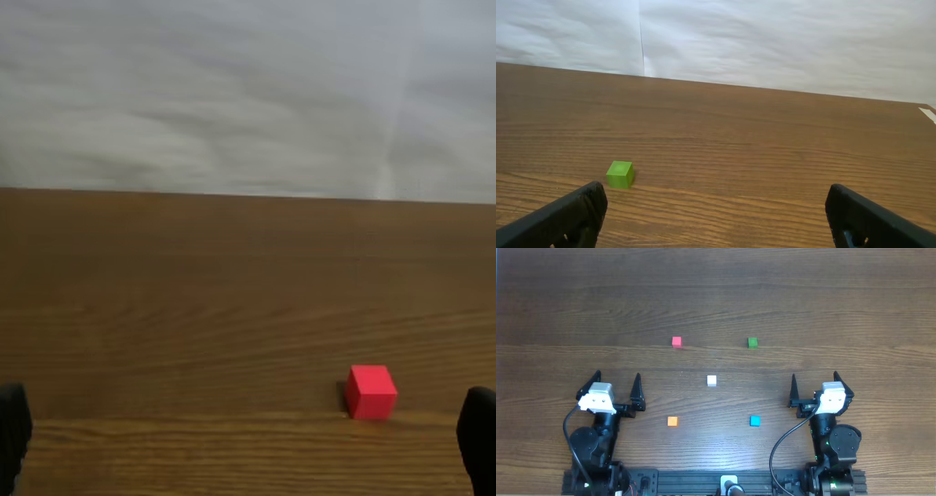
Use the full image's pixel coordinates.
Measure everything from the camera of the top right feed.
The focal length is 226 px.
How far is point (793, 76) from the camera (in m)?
0.614
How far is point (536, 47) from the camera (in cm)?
61.5
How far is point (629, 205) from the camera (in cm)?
28.3
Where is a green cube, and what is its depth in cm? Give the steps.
Pixel: (619, 174)
Edges: (607, 174), (634, 174)
Apparent span = 634 - 607 = 27 px
Real span ≈ 3.5 cm
Depth = focal length * real span / apparent span = 226 * 3.5 / 27 = 29.3 cm
